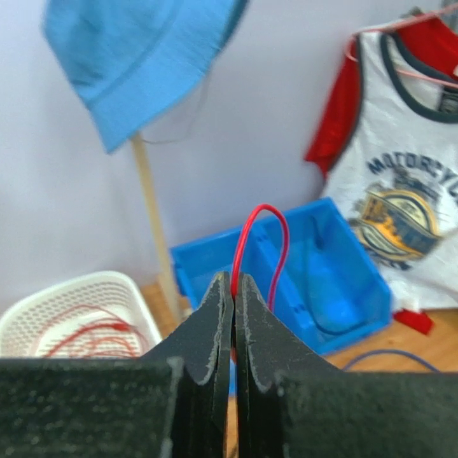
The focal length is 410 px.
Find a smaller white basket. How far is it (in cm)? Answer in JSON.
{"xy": [66, 323], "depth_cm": 76.3}
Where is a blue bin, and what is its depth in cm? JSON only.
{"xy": [331, 301], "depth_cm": 76.0}
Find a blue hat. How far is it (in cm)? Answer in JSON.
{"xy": [137, 48], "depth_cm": 37.6}
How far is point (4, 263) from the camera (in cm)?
67.1
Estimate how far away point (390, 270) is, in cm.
75.9
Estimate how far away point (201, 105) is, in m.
0.662
